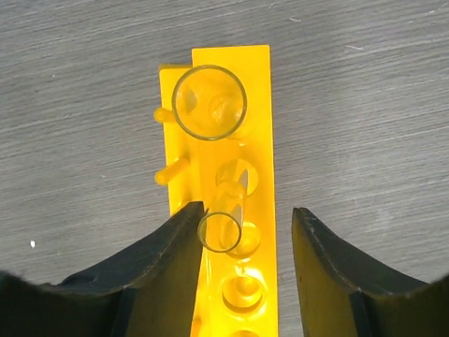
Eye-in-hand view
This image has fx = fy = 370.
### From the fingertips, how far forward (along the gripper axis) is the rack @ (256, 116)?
5.4cm

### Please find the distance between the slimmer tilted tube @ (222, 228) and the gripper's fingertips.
1.2cm

